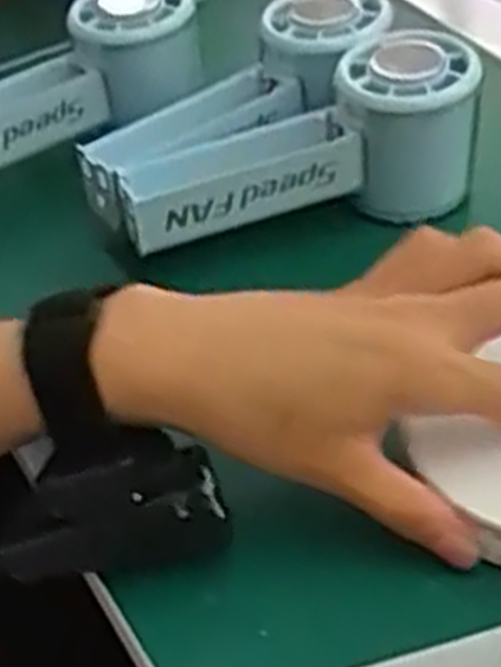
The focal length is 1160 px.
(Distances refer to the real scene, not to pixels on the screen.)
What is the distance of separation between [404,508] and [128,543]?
86mm

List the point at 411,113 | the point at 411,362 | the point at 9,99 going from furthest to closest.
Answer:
1. the point at 9,99
2. the point at 411,113
3. the point at 411,362

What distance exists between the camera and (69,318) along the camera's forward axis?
357mm

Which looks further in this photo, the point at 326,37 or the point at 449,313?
the point at 326,37

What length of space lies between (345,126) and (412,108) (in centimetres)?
2.8

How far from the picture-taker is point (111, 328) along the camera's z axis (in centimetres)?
37.1

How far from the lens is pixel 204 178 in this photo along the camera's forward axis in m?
0.477

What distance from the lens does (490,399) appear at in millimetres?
356

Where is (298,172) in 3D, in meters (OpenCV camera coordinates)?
(0.019, -0.064, 0.484)

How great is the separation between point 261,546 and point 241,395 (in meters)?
0.061

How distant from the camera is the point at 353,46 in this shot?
497 millimetres

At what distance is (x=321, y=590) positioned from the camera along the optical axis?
0.363m

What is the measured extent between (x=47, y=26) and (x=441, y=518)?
17.32 inches

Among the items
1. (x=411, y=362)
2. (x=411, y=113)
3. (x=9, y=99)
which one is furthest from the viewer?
(x=9, y=99)

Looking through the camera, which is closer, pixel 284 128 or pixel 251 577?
pixel 251 577

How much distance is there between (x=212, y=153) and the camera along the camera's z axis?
1.612ft

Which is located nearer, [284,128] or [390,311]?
[390,311]

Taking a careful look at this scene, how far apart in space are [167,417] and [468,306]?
0.098 metres

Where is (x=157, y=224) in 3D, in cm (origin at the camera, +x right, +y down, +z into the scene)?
(-3.8, -4.3, 47.8)

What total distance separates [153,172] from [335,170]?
74 mm

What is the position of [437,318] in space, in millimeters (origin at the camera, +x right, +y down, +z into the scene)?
(57, -4, 358)

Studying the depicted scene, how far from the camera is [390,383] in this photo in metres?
0.341

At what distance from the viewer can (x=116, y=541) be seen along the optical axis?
0.359m
